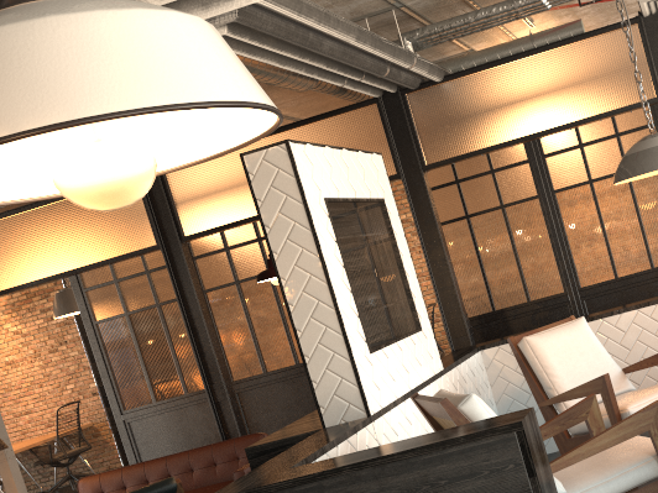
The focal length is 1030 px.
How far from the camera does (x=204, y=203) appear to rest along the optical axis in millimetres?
8322

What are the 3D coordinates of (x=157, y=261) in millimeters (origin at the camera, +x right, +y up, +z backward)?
(-1435, -151, -9674)

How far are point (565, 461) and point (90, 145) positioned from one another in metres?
3.15

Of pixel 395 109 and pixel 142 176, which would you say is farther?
pixel 395 109

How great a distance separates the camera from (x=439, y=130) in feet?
25.1

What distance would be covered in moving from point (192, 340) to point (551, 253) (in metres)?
2.91

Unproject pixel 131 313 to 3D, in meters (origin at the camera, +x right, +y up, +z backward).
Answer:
(-1.68, -0.61, -9.78)

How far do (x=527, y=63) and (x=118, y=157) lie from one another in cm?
665

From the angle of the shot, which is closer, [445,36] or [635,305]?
[635,305]

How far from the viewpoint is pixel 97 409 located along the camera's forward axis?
1431cm

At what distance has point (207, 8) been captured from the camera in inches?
189

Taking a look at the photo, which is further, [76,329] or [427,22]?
[76,329]

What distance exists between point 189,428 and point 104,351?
3.35ft

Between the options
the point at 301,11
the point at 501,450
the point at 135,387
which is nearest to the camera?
the point at 501,450

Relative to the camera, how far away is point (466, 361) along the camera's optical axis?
21.2ft

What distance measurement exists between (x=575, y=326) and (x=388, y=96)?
2.61m

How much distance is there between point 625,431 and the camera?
387 cm

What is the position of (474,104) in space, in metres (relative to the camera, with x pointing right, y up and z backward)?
(1.05, 1.03, -7.55)

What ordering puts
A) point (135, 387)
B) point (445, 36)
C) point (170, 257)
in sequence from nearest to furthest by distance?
point (445, 36) < point (170, 257) < point (135, 387)

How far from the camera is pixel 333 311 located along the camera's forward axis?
4.76m

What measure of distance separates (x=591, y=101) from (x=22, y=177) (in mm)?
6464

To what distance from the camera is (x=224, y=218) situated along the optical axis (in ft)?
27.1

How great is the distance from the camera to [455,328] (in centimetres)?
767
